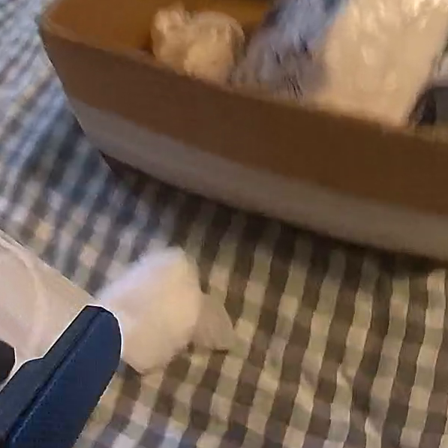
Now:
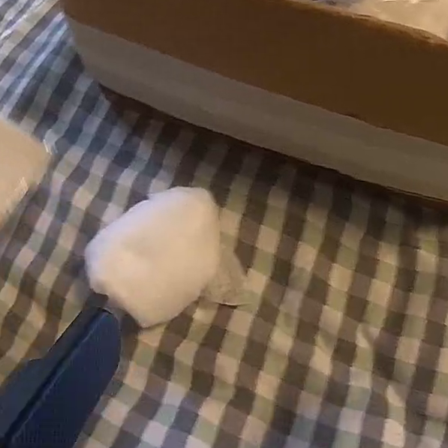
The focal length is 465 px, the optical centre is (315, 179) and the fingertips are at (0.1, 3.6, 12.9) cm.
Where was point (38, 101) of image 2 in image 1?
[43, 165]
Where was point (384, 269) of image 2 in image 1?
[360, 315]
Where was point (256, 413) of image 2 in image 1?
[247, 445]
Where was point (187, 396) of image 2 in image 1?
[186, 431]
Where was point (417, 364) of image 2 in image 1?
[391, 400]
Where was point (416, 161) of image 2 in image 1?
[383, 222]
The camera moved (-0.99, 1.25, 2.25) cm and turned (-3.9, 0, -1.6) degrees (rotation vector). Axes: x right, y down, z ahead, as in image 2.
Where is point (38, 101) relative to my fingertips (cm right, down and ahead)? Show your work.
Same point in image 1: (43, 165)
Lens distortion: too large to triangulate
Estimated depth ≈ 21.6 cm
Right of the camera ≈ -14.9 cm
Down from the camera ≈ -4.2 cm
From the fingertips = (right, down, depth) - fingertips = (-14.9, -4.2, 21.6) - (0.1, 3.6, 12.9) = (-15.0, -7.8, 8.7) cm
If I closed now, would that point be between the fingertips? no
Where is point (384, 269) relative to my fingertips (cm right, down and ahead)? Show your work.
Same point in image 1: (360, 315)
Lens distortion: small
Corrected for the turn = (360, 315) rotated by (3.9, 0, 1.6) degrees = (356, 282)
Parallax in x = 356 - 384 = -28 px
Pixels from centre = 356 - 315 = 41 px
Depth = (focal length · move right - pixels from centre · move ahead) / parallax = (465 · (-0.99) - 41 · 2.25) / (-28) = (-460.35 - 92.25) / (-28) = -552.6 / (-28) = 19.7 cm
Right of the camera = (x - centre x) · depth / focal length = (384 - 315) · 19.7 / 465 = 2.9 cm
Down from the camera = (y - centre y) · depth / focal length = (269 - 179) · 19.7 / 465 = 3.8 cm
From the fingertips = (right, down, depth) - fingertips = (2.9, 3.8, 19.7) - (0.1, 3.6, 12.9) = (2.8, 0.2, 6.8) cm
If I closed now, would that point be between the fingertips? no
